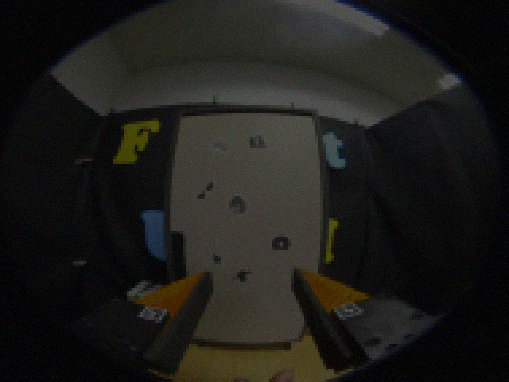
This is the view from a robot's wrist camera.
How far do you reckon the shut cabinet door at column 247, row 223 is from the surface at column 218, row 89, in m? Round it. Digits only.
1.25

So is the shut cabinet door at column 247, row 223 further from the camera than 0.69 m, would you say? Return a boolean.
false

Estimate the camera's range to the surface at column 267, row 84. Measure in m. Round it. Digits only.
1.17

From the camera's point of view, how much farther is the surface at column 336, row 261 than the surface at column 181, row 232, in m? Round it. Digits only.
0.75

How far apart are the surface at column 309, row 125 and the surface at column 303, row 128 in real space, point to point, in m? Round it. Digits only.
0.02

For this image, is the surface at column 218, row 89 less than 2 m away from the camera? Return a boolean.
true

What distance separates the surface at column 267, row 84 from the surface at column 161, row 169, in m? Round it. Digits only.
1.11

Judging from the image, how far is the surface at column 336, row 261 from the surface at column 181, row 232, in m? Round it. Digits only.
1.19

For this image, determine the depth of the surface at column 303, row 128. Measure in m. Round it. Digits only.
0.40

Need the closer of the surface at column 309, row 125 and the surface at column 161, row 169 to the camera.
surface at column 309, row 125

